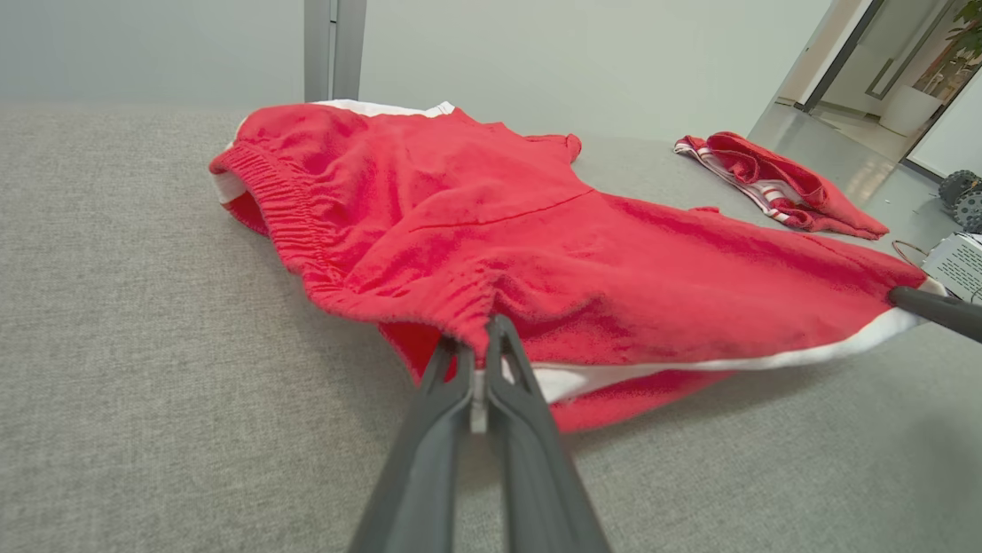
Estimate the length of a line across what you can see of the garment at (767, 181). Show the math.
Actual span ≈ 23.8 cm
Edges: (684, 137), (877, 239)
Span in the image = √((877 - 684)² + (239 - 137)²) = 218 px
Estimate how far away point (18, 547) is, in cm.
10.6
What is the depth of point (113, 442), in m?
0.129
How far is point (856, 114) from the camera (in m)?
3.770
